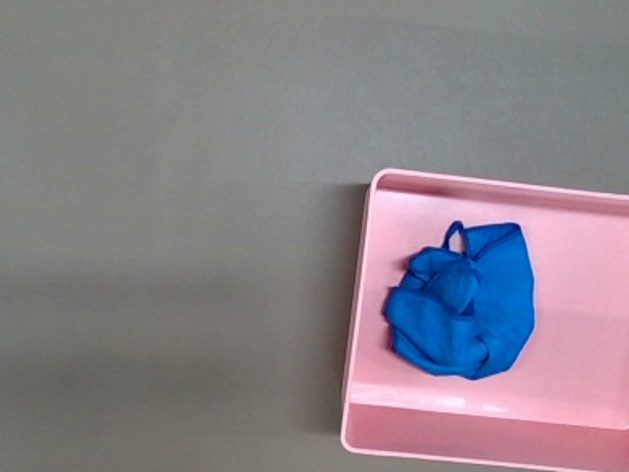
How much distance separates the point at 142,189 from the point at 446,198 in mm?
295

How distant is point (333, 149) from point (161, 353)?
26.5 centimetres

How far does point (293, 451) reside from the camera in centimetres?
63.1

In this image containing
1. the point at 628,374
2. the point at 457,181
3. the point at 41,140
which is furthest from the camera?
the point at 628,374

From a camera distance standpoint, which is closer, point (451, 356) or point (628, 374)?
point (451, 356)

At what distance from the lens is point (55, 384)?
61.5cm

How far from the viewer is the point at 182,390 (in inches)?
24.43

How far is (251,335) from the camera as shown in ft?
2.032

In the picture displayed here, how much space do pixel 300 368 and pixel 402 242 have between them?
0.162 meters

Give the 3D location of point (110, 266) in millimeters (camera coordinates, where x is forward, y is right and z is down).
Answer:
(608, -203, 30)

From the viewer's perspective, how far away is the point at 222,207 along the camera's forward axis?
0.609 metres

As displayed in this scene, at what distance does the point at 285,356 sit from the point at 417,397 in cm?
14.2

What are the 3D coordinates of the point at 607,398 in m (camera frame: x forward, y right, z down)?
(0.638, 0.300, 0.167)

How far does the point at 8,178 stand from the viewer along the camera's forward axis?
0.598 meters

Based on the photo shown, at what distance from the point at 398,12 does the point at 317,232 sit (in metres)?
0.218

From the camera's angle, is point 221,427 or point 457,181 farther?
point 221,427

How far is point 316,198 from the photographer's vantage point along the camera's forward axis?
612mm

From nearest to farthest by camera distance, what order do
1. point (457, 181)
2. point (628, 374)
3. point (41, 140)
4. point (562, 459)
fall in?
point (457, 181) → point (562, 459) → point (41, 140) → point (628, 374)

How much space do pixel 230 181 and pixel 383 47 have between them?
190mm

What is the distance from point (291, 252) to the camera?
615 millimetres

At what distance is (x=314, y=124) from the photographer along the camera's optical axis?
60.7cm

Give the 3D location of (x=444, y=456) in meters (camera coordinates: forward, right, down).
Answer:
(0.545, 0.116, 0.197)

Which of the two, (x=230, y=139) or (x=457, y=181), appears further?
(x=230, y=139)
